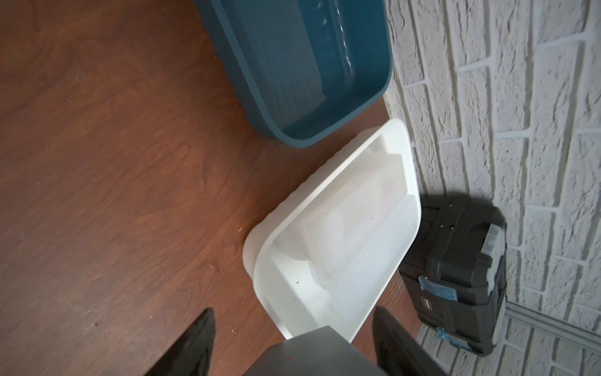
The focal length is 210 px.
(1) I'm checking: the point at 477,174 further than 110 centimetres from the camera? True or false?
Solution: False
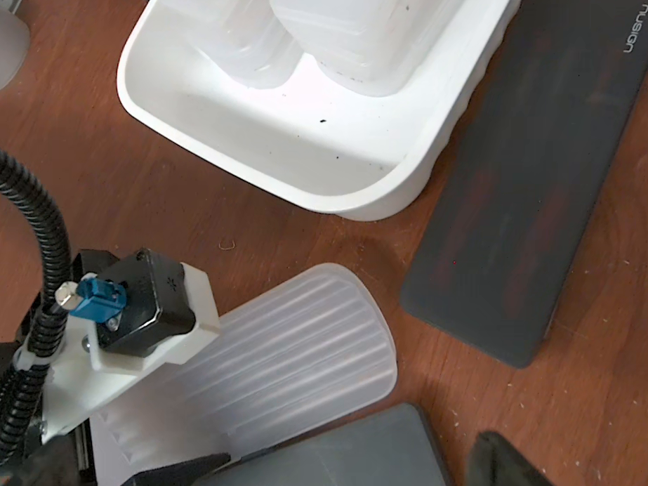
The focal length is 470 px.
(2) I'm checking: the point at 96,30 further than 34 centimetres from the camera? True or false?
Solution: True
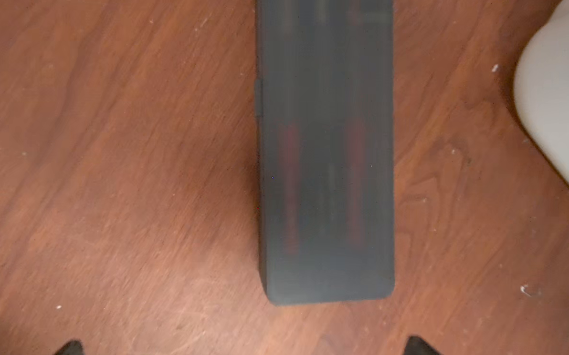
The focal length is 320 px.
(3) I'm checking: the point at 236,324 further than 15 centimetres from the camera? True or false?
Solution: True
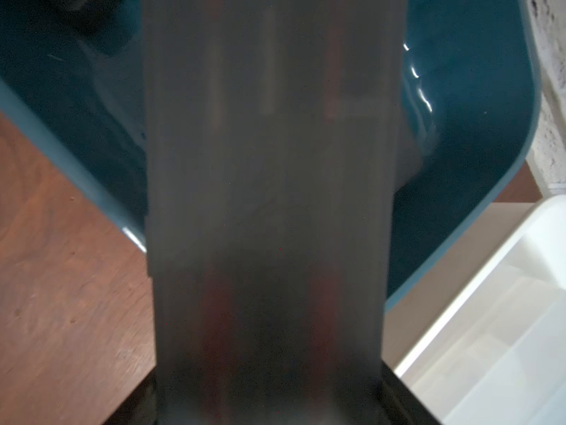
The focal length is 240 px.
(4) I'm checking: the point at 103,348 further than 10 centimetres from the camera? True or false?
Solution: True
